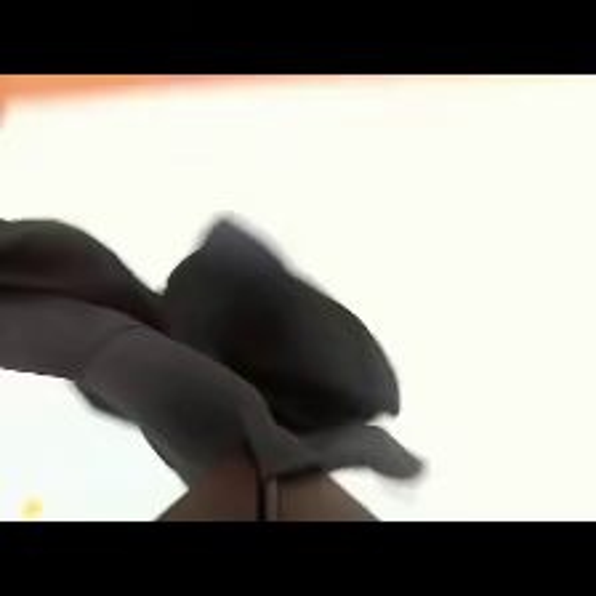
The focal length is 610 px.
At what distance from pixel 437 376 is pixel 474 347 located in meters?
0.039

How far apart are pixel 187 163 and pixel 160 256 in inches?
5.19

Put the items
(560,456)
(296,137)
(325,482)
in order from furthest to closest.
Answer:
1. (296,137)
2. (560,456)
3. (325,482)

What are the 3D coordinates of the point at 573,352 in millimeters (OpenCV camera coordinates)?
(248, 17, 483)

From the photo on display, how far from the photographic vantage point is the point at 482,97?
0.594 m

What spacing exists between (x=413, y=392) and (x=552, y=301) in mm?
134

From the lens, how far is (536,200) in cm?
53.4

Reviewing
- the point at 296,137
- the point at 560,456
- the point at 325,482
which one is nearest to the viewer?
the point at 325,482

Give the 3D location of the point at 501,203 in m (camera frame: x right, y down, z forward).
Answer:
(0.217, -0.114, 0.547)

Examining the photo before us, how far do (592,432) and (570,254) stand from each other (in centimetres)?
14.8

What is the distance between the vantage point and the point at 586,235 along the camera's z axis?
506mm

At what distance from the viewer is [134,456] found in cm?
60.1

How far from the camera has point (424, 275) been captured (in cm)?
55.4

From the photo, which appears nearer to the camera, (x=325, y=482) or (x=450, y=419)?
(x=325, y=482)

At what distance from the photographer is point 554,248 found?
1.685 feet

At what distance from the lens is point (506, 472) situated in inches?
18.67

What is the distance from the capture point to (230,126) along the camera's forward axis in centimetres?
73.3

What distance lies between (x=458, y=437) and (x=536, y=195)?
22.4 centimetres

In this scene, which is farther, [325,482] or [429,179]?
[429,179]

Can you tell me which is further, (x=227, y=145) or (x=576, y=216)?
(x=227, y=145)

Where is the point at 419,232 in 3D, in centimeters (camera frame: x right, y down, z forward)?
(15.0, -9.2, 57.0)

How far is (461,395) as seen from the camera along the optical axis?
0.507 meters

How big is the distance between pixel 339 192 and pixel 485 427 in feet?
0.892
